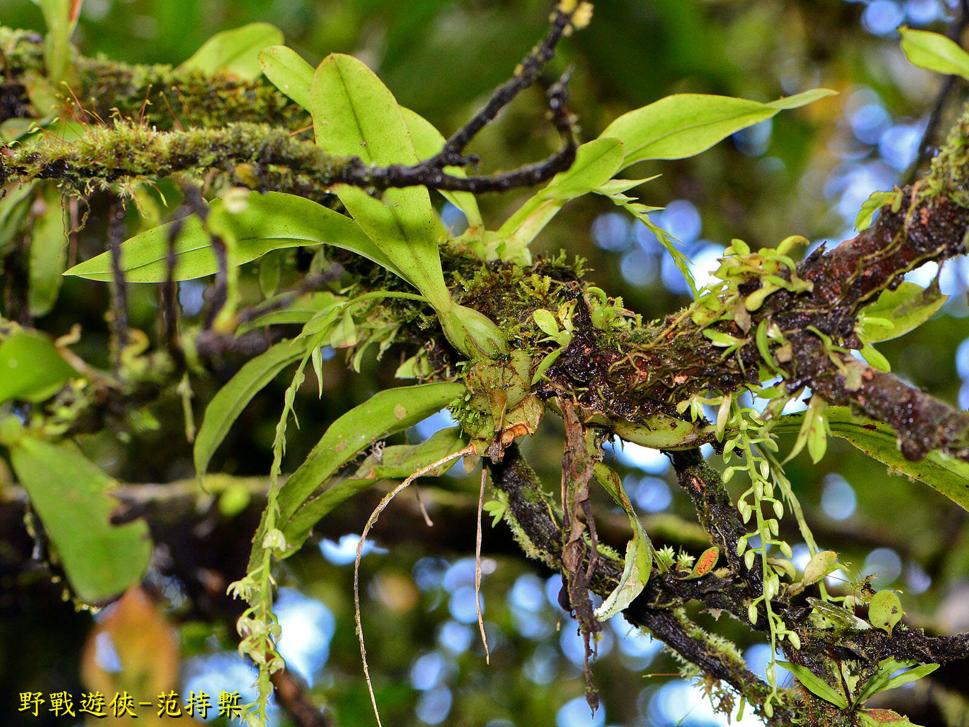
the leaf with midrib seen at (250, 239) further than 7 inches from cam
Yes
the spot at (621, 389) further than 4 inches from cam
Yes
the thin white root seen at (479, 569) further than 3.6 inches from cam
Yes
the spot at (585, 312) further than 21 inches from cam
No
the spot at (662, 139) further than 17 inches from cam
No
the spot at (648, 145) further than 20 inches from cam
No
